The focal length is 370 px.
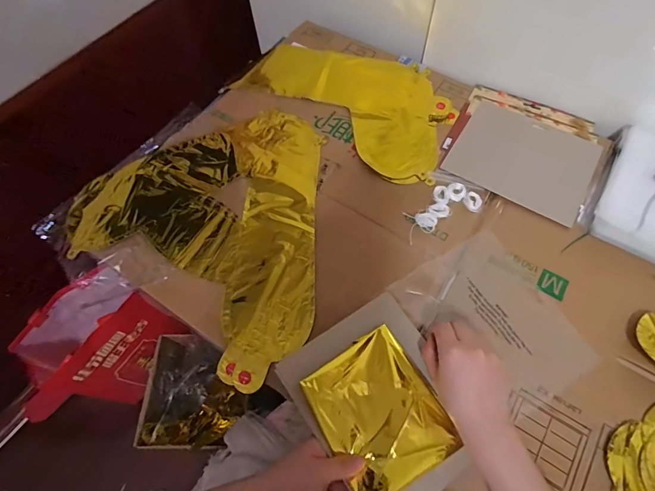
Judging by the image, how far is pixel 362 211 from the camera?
526mm

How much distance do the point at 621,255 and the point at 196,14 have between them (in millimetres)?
955

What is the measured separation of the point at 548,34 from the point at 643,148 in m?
0.23

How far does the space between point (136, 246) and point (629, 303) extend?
64.2 cm

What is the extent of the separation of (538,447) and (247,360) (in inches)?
13.14

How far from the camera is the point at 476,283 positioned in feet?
1.54

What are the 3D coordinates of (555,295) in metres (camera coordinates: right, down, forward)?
(0.284, 0.062, 0.460)

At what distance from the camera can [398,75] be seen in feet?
2.12

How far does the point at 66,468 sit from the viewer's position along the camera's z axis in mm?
1117

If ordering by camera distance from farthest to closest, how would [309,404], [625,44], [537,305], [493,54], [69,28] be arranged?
[69,28]
[493,54]
[625,44]
[537,305]
[309,404]

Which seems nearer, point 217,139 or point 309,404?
point 309,404

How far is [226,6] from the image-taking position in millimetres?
888

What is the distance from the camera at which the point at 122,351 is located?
95.4 centimetres

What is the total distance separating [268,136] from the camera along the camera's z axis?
1.948 feet

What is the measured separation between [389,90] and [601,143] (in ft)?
1.13

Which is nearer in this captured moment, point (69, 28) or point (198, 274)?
point (198, 274)

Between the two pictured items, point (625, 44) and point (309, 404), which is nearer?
point (309, 404)

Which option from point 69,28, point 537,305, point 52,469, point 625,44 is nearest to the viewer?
point 537,305

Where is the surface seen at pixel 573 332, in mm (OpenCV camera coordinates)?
(289, 102, 434)

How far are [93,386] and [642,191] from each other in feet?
5.13

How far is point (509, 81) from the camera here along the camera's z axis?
0.64 metres

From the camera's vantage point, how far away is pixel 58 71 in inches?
28.41

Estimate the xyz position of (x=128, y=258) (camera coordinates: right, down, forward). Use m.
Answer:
(-0.275, 0.018, 0.512)
